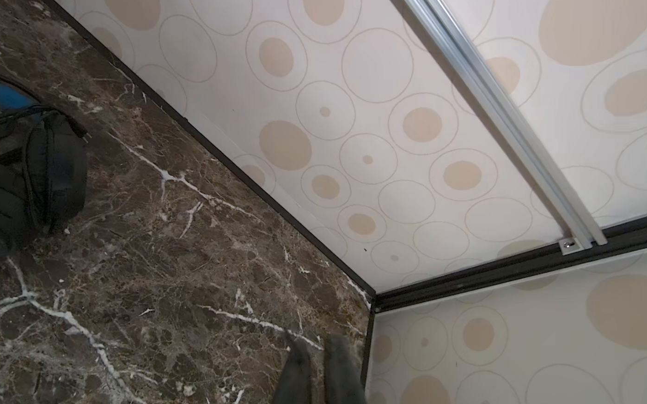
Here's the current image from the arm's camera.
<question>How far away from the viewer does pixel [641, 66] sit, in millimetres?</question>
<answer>357 millimetres.</answer>
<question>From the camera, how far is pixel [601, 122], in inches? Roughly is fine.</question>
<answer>16 inches.</answer>
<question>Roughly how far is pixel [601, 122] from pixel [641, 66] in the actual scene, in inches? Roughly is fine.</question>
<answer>3 inches.</answer>
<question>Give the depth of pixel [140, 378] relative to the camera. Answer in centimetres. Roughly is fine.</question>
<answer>39 centimetres.</answer>
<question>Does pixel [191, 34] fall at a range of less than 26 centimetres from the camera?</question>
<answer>No.</answer>
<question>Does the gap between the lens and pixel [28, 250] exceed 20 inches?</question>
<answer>No.</answer>
